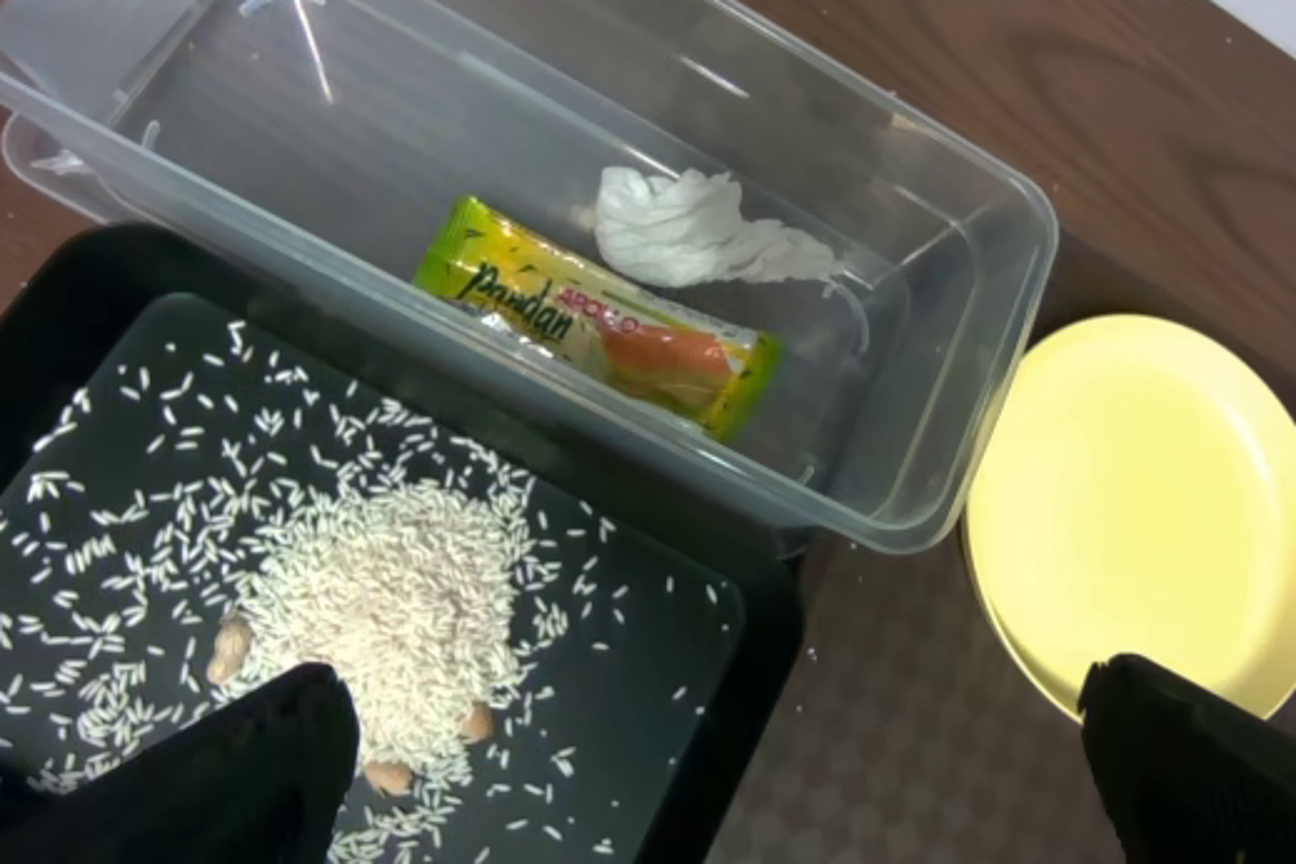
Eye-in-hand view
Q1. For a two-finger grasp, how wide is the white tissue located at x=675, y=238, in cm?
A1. That'd be about 4.0 centimetres.

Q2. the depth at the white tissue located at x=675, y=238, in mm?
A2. The depth is 305 millimetres.

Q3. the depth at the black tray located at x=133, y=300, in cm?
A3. About 28.1 centimetres from the camera.

